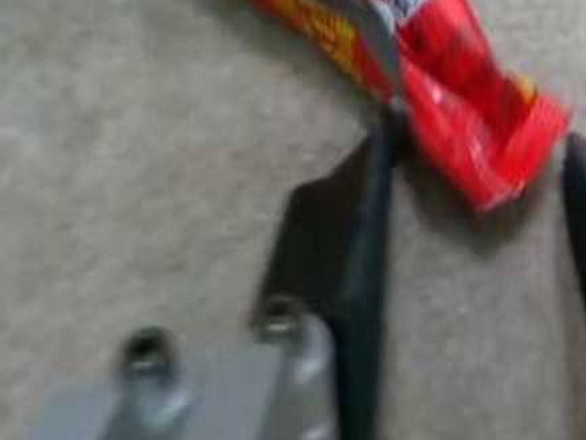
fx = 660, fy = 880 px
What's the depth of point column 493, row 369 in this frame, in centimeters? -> Point column 493, row 369 sits about 12 centimeters away.
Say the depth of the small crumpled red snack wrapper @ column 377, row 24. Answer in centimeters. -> About 12 centimeters.
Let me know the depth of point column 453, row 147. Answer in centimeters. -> Point column 453, row 147 sits about 12 centimeters away.
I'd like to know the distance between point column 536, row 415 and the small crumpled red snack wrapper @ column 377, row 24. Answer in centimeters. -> Roughly 6 centimeters in a straight line.
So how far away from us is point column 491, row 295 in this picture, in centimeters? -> The camera is 12 centimeters from point column 491, row 295.
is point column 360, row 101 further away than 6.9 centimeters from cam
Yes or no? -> Yes
